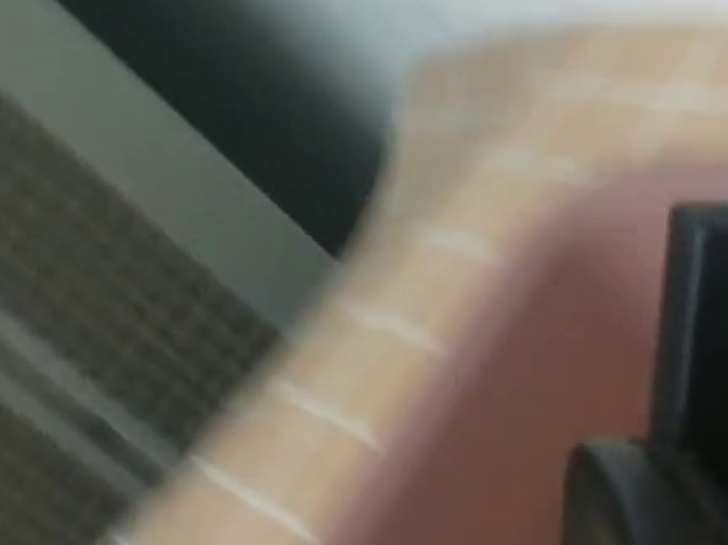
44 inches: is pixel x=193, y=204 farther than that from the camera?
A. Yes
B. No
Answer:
B
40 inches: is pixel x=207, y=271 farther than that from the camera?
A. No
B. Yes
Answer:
A
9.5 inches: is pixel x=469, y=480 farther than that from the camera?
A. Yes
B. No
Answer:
A
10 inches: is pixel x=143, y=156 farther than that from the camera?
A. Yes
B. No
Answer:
A
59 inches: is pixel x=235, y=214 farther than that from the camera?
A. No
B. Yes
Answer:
A
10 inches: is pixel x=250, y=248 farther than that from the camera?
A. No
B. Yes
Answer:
B
